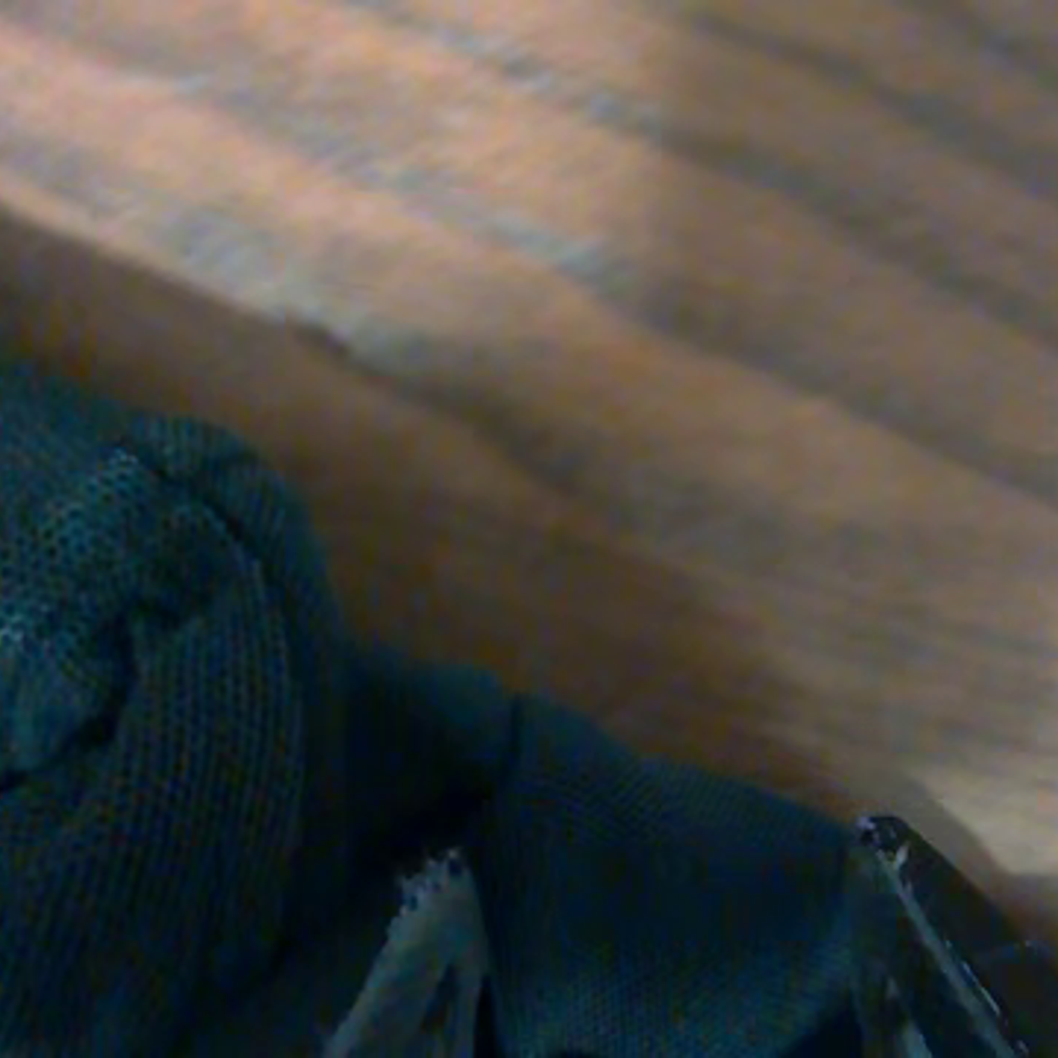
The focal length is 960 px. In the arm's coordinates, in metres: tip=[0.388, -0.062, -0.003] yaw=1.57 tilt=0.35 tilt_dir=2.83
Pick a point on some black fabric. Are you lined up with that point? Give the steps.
Black fabric: pixel (89, 780)
Spot straight below the gripper: (654, 862)
Offset right in the picture ≈ -0.047 m
Offset up in the picture ≈ 0.016 m
Picture right, in the arm's axes = (cos(yaw), sin(yaw)) = (cos(1.57), sin(1.57)) = (0.001, 1.000)
Picture up, in the arm's axes = (-sin(yaw), cos(yaw)) = (-1.000, 0.001)
Move = offset right · picture right + offset up · picture up = -0.047 · (0.001, 1.000) + 0.016 · (-1.000, 0.001) = (-0.016, -0.047) m
New position = tip + move = (0.388, -0.062) + (-0.016, -0.047) = (0.372, -0.109) m
Length of the move = √((-0.016)² + (-0.047)²) = 0.050 m
Lined up (within 0.02 m)? 0.050 ≥ 0.02, so no
